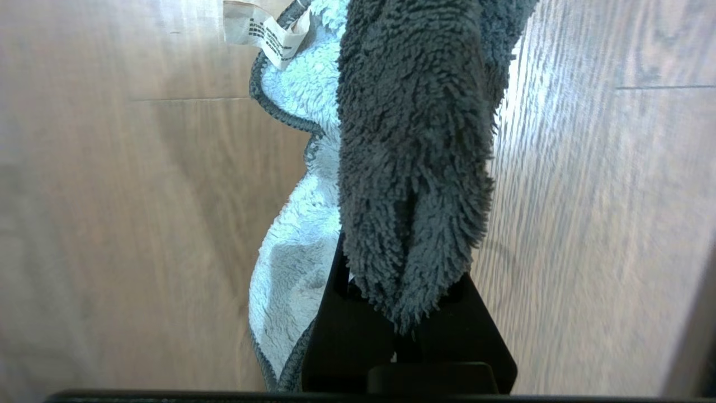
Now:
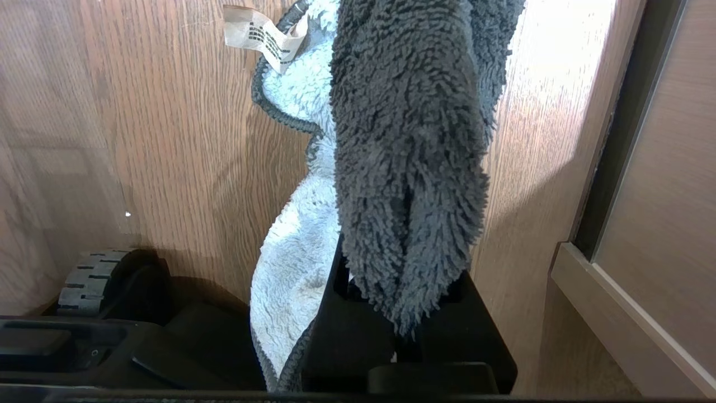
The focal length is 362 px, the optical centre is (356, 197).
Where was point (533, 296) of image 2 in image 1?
out of view
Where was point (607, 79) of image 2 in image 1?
[695, 307]
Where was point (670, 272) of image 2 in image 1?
out of view
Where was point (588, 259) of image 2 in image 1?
out of view
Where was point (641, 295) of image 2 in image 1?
out of view
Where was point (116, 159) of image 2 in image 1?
[107, 373]
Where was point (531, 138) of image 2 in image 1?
[589, 367]
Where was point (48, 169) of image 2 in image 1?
[41, 378]
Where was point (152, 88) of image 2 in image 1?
[140, 312]
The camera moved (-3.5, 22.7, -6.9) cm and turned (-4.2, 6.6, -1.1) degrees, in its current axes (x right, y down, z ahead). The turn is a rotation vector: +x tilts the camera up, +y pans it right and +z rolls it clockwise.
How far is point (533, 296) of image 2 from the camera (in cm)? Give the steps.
In image 1: out of view, so can't triangulate
Depth by eye ≈ 57.2 cm
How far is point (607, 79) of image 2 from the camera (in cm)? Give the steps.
In image 1: (695, 307)
Lens distortion: too large to triangulate
Depth by eye ≈ 43.5 cm
